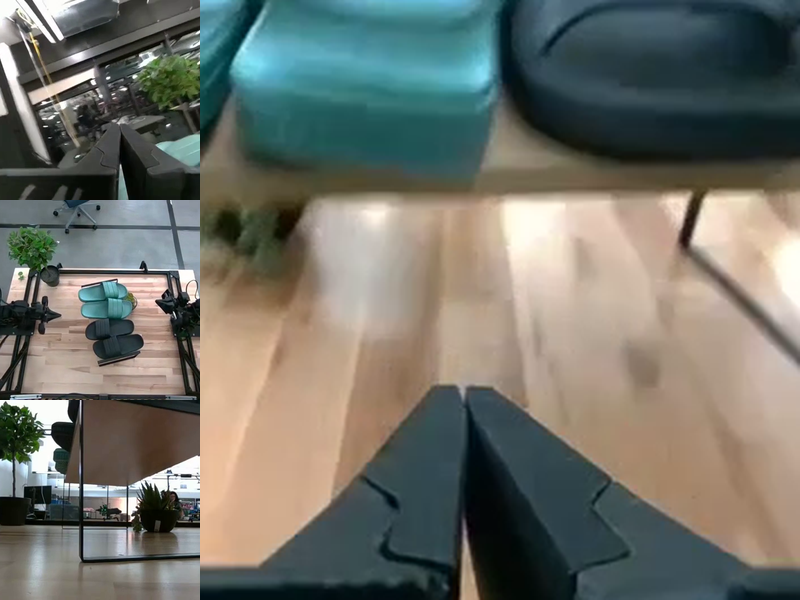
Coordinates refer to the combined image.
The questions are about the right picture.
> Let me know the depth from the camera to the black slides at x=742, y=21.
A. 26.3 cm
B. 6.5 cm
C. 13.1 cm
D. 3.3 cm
A
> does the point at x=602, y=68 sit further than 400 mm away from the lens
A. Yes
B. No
B
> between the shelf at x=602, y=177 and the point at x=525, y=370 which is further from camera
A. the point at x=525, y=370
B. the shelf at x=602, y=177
A
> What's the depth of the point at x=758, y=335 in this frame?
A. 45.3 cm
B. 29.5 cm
A
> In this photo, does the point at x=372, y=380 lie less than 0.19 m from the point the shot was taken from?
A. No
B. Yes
A
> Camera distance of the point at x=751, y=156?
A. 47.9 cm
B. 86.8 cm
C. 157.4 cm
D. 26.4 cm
D
